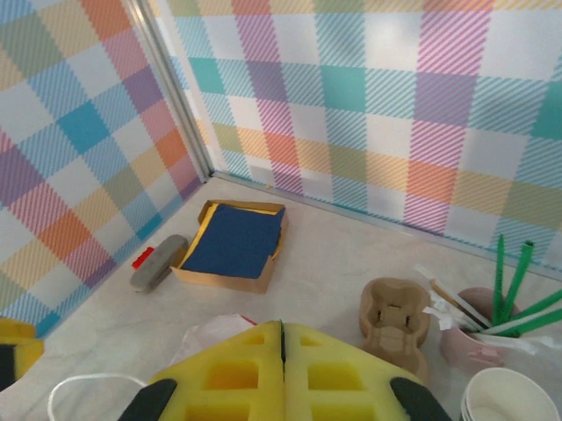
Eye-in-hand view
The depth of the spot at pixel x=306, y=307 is 67.2 centimeters.
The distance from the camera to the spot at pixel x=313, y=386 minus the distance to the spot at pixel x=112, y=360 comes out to -59.9 centimeters.
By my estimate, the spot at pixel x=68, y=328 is 74.4 centimeters from the camera.
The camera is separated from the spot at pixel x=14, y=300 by 72.5 centimeters.
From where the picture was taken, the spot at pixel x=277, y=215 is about 79.0 centimeters away.
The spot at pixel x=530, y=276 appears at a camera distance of 62.8 centimeters.
